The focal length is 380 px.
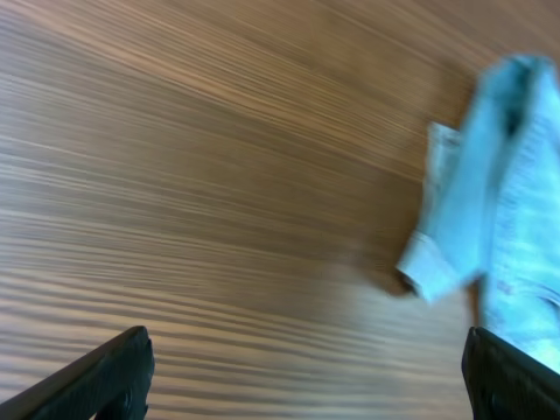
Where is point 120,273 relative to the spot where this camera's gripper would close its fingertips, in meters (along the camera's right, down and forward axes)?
(-0.093, 0.000, 0.117)

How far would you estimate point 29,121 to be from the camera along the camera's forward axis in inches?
7.92

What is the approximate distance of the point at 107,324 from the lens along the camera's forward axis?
0.682 ft

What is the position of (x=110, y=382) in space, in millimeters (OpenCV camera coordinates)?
(-34, 35, 79)

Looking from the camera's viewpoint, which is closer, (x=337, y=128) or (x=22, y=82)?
(x=22, y=82)

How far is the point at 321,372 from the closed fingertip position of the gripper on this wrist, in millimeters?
177

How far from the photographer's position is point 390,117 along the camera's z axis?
11.50 inches

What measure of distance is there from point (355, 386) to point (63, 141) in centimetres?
23.8

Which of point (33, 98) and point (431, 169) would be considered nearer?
point (33, 98)

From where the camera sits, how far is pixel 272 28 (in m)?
0.26

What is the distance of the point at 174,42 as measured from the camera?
0.23 m

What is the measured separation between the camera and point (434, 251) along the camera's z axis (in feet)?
0.94

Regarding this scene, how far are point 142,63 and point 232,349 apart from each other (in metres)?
0.18

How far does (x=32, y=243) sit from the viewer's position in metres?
0.20

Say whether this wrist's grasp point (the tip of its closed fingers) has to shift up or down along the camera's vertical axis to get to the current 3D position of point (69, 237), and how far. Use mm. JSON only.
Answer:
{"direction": "up", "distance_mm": 20}

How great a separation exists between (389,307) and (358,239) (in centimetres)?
5.7

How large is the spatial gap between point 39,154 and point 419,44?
286 mm

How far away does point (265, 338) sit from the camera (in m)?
0.24

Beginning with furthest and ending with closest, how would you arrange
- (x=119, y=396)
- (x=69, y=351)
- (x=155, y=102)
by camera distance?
(x=155, y=102) → (x=69, y=351) → (x=119, y=396)

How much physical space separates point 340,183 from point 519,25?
0.928 ft

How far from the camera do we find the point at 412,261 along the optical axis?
11.19 inches

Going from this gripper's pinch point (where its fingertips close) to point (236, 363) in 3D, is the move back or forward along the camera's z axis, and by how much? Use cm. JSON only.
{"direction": "forward", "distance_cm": 13.8}

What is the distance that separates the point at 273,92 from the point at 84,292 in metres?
0.16

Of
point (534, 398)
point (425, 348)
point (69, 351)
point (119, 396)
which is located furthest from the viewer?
point (425, 348)

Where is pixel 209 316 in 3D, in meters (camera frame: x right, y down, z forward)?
(-0.041, 0.063, 0.228)

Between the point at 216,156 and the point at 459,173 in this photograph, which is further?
the point at 459,173

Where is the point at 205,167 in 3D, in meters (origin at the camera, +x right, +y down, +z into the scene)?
(-0.044, -0.026, 0.234)
